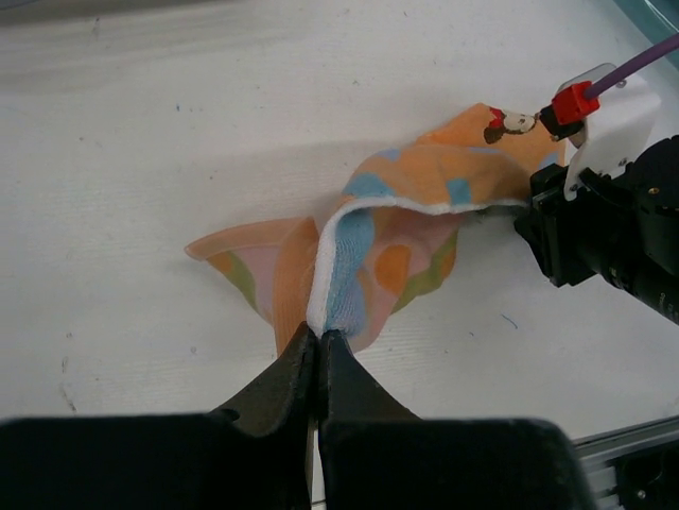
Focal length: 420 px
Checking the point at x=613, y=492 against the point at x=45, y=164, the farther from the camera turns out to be the point at x=613, y=492.
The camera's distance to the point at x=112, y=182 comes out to 32.8 centimeters.
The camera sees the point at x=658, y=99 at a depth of 25.2 centimeters.
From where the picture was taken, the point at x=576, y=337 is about 43.7 centimeters away.
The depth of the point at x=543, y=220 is 30.1 centimeters.
